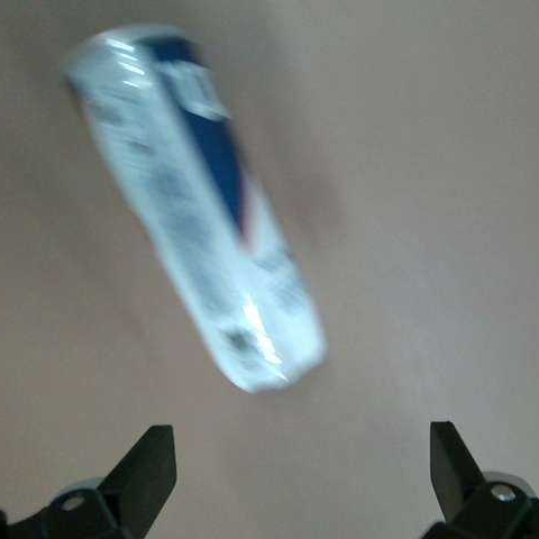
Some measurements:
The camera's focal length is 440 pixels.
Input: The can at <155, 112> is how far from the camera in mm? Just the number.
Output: 202
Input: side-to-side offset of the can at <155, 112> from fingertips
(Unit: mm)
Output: 71 to the left
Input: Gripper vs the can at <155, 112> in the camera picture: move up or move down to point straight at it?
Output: up
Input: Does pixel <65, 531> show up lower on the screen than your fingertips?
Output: yes
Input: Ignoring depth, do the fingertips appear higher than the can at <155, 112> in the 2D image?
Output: no
